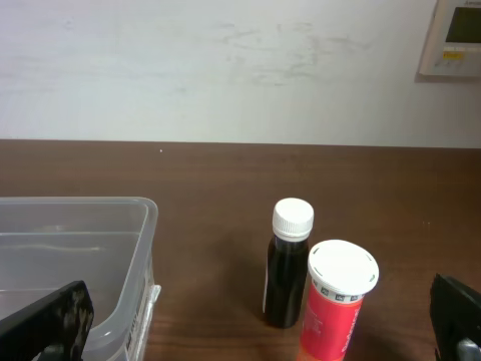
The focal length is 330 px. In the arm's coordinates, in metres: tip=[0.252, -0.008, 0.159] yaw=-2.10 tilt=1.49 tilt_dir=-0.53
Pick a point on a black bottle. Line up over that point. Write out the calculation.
Black bottle: pixel (287, 261)
Going straight down, the gripper lands: below the image
Offset right in the image ~ 0.032 m
Offset up in the image ~ 0.118 m
Image right, in the arm's axes = (cos(yaw), sin(yaw)) = (cos(-2.10), sin(-2.10)) = (-0.505, -0.863)
Image up, in the arm's axes = (-sin(yaw), cos(yaw)) = (0.863, -0.505)
Move = offset right * image right + offset up * image up = 0.032 * (-0.505, -0.863) + 0.118 * (0.863, -0.505) = (0.086, -0.087) m
New position = tip + move = (0.252, -0.008) + (0.086, -0.087) = (0.338, -0.095) m
Distance to move = sqrt(0.086**2 + (-0.087)**2) = 0.122 m
Lined up before the move (within 0.02 m)? 0.122 >= 0.02, so no
